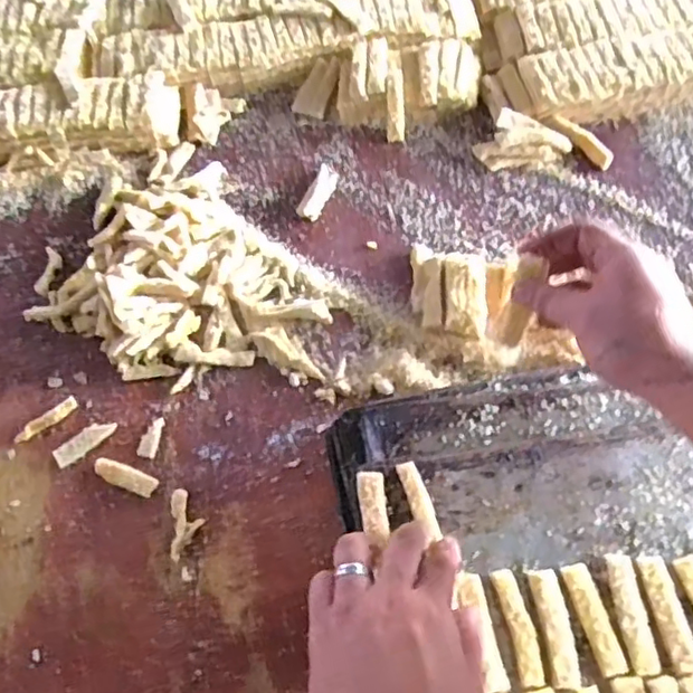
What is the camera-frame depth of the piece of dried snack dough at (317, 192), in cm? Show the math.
Edge pixels: (332, 169), (304, 219)
Physical size across the view: about 5.8 cm
Apparent size = sqrt((332 - 304)^2 + (219 - 169)^2) = 57 px
Focal length: about 690 px
Distance = focal length * physical size / apparent size = 690 * 5.8 / 57 = 70.2 cm
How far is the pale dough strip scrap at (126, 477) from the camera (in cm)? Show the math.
Edge pixels: (94, 464), (156, 489)
Physical size across the view: about 5.6 cm
Apparent size = sqrt((156 - 94)^2 + (489 - 464)^2) = 67 px
Distance = focal length * physical size / apparent size = 690 * 5.6 / 67 = 57.7 cm
